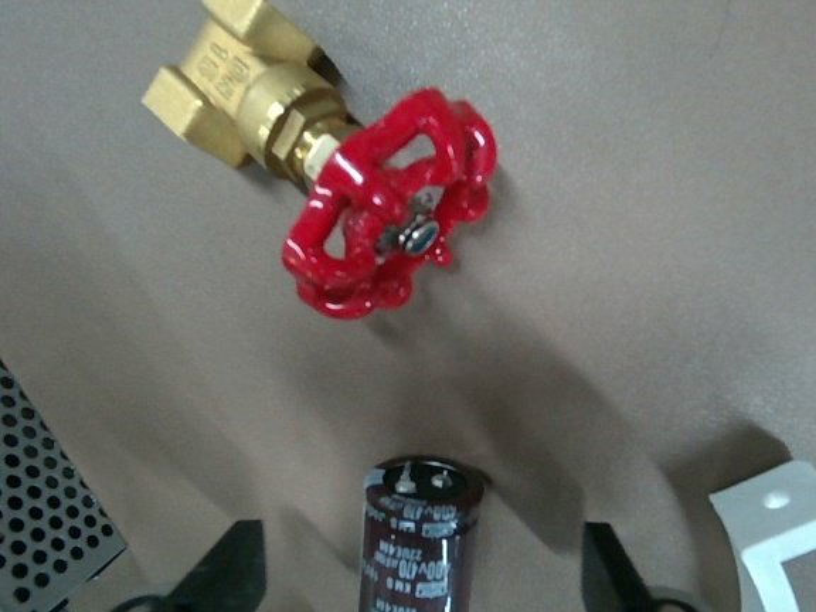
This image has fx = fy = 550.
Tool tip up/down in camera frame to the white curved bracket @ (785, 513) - up
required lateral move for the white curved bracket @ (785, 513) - right
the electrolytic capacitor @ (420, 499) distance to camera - 13.4 centimetres
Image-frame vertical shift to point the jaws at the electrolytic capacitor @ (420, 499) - up
